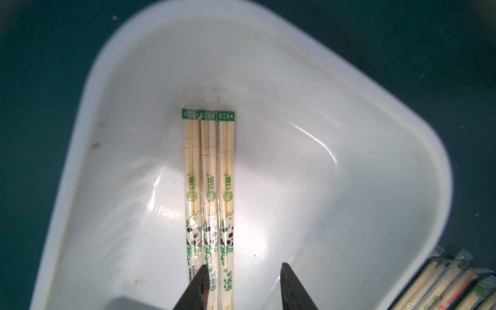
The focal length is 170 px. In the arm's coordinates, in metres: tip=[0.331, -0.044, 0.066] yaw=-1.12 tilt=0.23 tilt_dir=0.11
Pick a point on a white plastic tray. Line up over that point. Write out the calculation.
White plastic tray: at (343, 193)
Going straight down, the gripper lands at: (240, 211)
Offset right in the image ≈ 0.086 m
Offset up in the image ≈ 0.014 m
Image right, in the arm's axes = (cos(yaw), sin(yaw)) = (cos(-1.12), sin(-1.12)) = (0.436, -0.900)
Image up, in the arm's axes = (-sin(yaw), cos(yaw)) = (0.900, 0.436)
Move = offset right · image right + offset up · image up = 0.086 · (0.436, -0.900) + 0.014 · (0.900, 0.436) = (0.050, -0.071) m
Target = tip + move = (0.331, -0.044) + (0.050, -0.071) = (0.381, -0.115) m
Distance to move = √(0.050² + (-0.071)²) = 0.087 m
Lined up before the move (within 0.02 m)? 0.087 ≥ 0.02, so no
